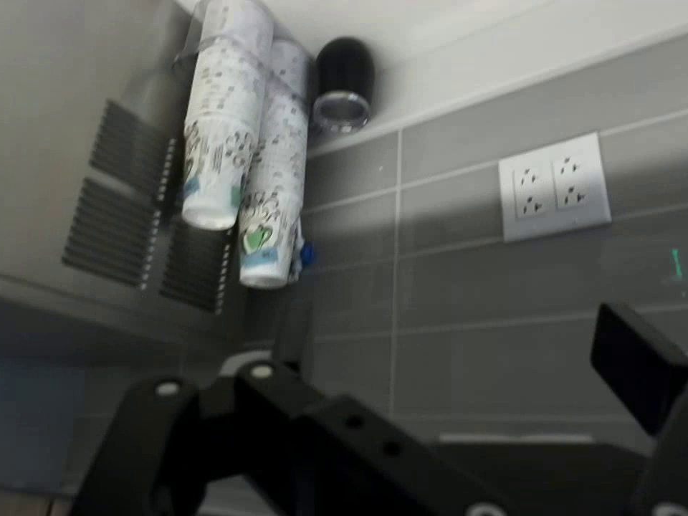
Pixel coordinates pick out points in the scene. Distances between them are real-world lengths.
Distance (the spot at pixel (538,479), the spot at pixel (423,258)): 19 in.
distance between the spot at pixel (213,65) and the spot at pixel (590,265): 17 in.
the spot at pixel (213,65) observed depth: 23 in.
the spot at pixel (206,195) z distance from camera: 21 in.
the spot at pixel (590,265) depth (from camera): 18 in.
the spot at pixel (618,21) camera depth: 21 in.
larger camera distance the spot at pixel (538,479) or the spot at pixel (534,66): The spot at pixel (534,66).
the spot at pixel (423,258) depth (from camera): 22 in.
